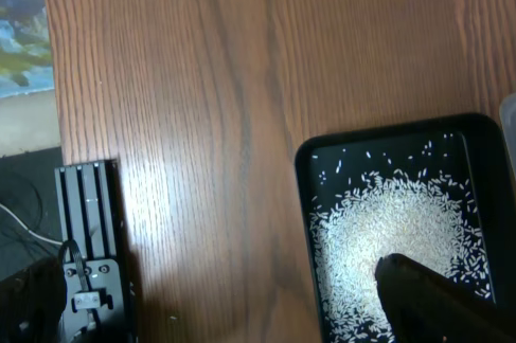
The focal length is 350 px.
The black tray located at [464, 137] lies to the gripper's right.
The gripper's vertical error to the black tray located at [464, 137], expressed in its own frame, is 6.2 cm down.
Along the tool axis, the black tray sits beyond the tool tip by 24.0 cm.
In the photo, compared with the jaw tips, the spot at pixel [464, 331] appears lower.
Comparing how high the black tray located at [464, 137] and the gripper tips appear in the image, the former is higher.
